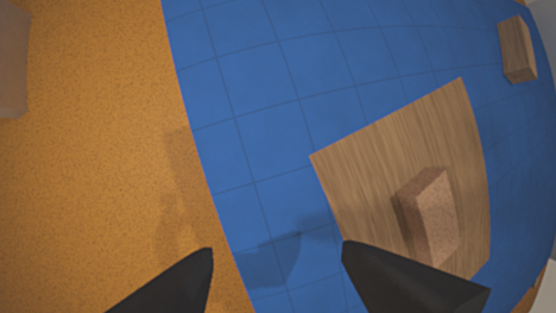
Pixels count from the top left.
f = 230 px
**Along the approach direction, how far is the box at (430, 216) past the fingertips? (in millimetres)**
29 millimetres.

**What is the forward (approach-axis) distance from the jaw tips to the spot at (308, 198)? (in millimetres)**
59 millimetres.

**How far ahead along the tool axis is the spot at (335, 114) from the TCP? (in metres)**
0.060 metres.

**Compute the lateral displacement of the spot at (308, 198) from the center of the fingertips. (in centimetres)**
3.1 centimetres right.

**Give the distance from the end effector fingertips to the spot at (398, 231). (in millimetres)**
146 millimetres.

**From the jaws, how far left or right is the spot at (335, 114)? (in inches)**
2.2 inches right.

